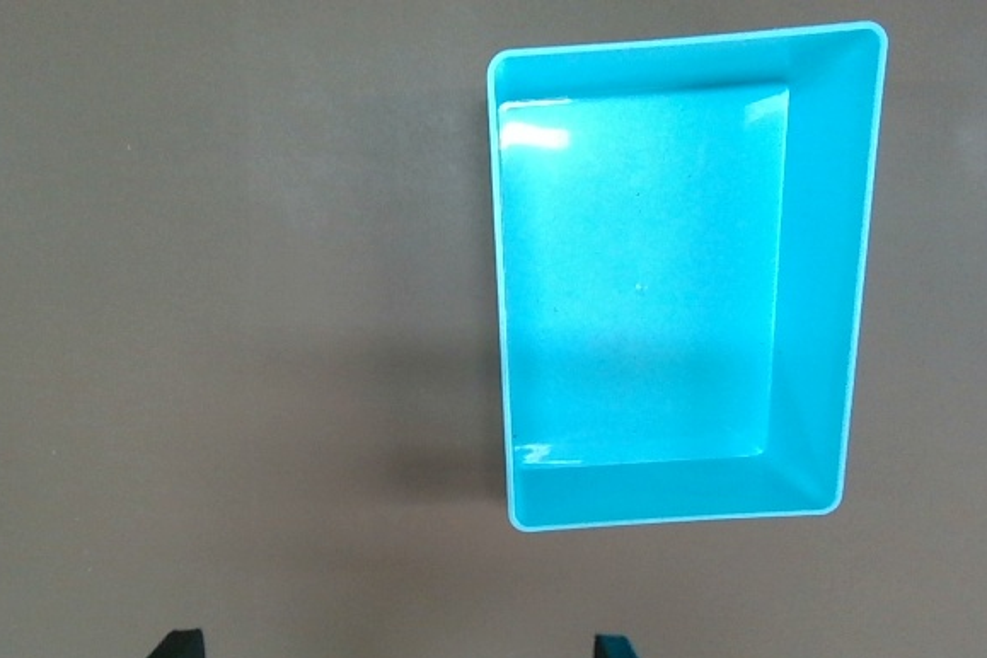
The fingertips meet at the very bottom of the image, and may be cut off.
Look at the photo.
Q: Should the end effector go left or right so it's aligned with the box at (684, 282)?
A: right
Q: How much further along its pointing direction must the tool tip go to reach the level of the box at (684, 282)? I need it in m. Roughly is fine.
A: 0.38 m
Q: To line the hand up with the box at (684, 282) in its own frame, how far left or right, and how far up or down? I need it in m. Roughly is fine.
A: right 0.20 m and up 0.12 m
